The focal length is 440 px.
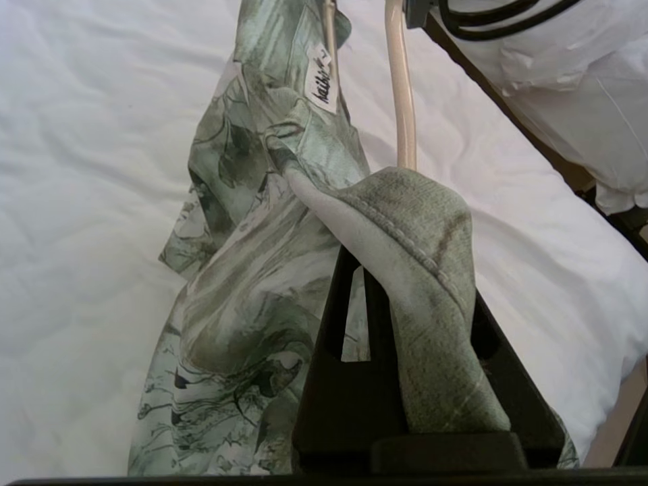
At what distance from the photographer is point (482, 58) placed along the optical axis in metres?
1.03

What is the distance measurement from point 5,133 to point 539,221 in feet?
1.77

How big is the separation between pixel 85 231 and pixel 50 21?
0.24m

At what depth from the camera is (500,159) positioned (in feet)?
1.71

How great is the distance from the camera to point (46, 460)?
294 millimetres

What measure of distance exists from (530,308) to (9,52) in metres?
0.56

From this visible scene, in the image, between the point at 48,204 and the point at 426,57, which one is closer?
the point at 48,204

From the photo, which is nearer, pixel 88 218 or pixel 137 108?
pixel 88 218

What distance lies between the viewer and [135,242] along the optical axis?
368 millimetres

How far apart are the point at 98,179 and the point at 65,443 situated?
8.20 inches

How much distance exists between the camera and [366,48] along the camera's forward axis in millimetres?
542

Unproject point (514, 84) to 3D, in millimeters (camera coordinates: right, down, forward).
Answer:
(450, -373, 1011)

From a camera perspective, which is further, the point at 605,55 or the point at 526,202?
the point at 605,55

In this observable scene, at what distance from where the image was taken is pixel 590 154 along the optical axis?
1.00m

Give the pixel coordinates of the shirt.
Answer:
(419, 222)

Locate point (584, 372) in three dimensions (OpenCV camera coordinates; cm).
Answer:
(27.3, 13.6, 44.0)

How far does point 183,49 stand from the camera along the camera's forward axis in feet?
1.56

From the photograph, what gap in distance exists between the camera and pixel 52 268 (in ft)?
1.15
